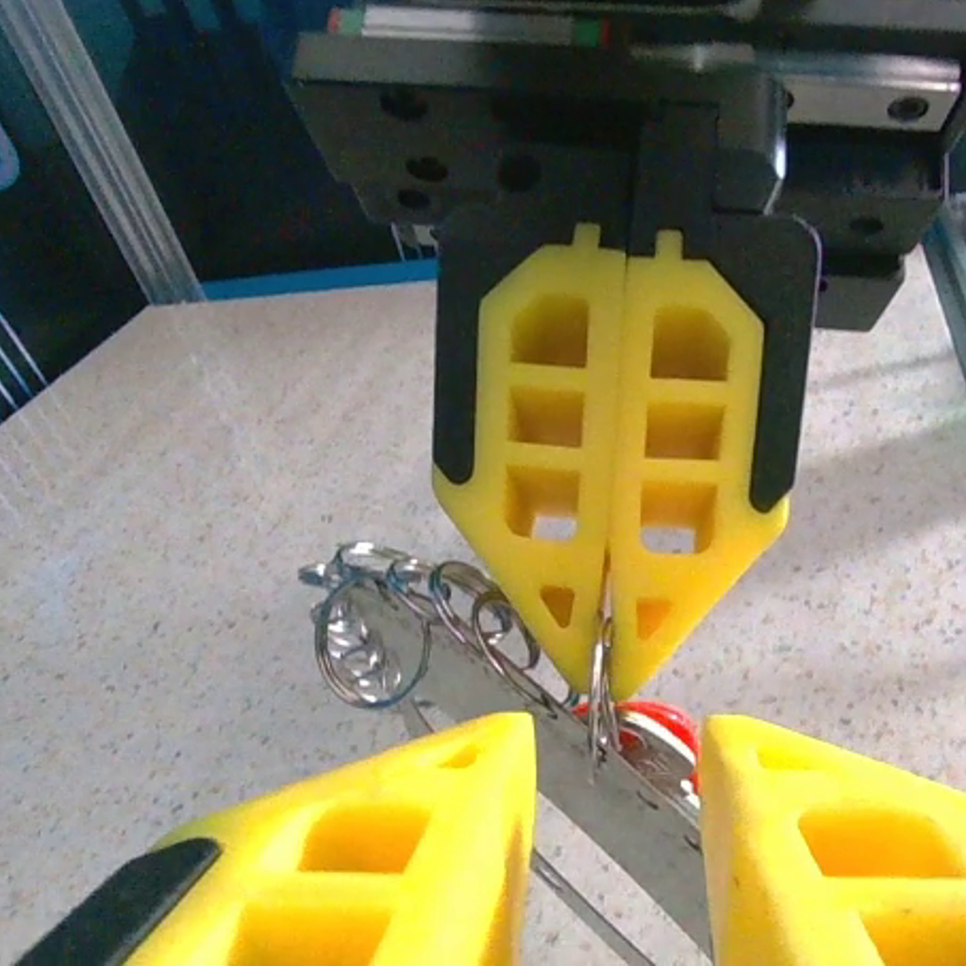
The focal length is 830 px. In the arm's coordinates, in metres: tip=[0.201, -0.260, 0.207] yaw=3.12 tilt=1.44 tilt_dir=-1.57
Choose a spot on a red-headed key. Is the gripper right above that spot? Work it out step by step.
Red-headed key: at (652, 726)
Where the gripper would land: below the image
Gap right in the image ≈ 0.002 m
Gap up in the image ≈ 0.021 m
Image right, in the arm's axes = (cos(yaw), sin(yaw)) = (cos(3.12), sin(3.12)) = (-1.000, 0.022)
Image up, in the arm's axes = (-sin(yaw), cos(yaw)) = (-0.022, -1.000)
Move = gap right * image right + gap up * image up = 0.002 * (-1.000, 0.022) + 0.021 * (-0.022, -1.000) = (-0.002, -0.021) m
Goal = tip + move = (0.201, -0.260) + (-0.002, -0.021) = (0.199, -0.281) m
Distance to move = sqrt((-0.002)^2 + (-0.021)^2) = 0.021 m
Lined up (within 0.02 m)? 0.021 >= 0.02, so no
